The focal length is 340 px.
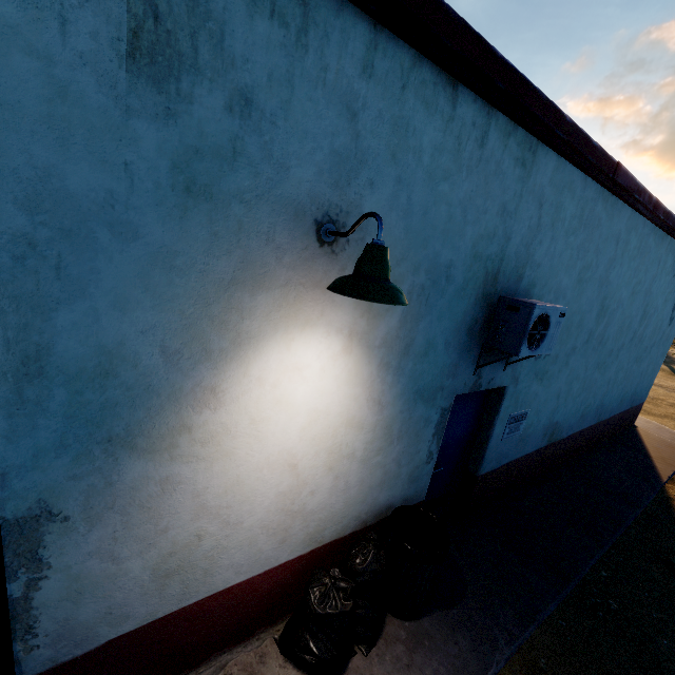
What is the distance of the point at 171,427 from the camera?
202cm

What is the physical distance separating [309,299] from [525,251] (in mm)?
2673

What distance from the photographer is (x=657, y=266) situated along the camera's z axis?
645 cm

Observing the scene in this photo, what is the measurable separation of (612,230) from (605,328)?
77.5 inches

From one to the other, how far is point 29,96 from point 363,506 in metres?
3.68

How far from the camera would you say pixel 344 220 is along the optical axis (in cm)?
224

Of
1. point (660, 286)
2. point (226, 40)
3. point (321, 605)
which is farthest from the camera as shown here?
point (660, 286)

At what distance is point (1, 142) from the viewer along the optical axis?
1283 mm

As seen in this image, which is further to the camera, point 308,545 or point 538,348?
point 538,348

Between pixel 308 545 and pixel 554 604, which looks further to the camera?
pixel 554 604

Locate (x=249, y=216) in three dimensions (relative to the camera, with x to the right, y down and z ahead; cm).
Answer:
(-49, -67, 188)

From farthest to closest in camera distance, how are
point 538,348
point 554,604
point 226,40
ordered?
point 554,604, point 538,348, point 226,40

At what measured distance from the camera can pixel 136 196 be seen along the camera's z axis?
1.57 metres

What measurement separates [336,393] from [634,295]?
661 cm

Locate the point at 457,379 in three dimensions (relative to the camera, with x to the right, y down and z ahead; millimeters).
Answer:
(1298, 452, 3658)

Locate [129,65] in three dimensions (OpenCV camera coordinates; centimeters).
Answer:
(-87, -114, 142)

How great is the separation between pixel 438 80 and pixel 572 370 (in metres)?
5.15

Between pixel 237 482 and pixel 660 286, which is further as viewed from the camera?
pixel 660 286

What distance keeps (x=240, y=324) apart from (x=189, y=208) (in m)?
0.69

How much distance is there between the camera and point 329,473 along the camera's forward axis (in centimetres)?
296

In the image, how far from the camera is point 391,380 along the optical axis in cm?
304

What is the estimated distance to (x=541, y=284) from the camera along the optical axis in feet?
13.3

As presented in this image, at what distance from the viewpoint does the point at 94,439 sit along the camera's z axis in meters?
1.80
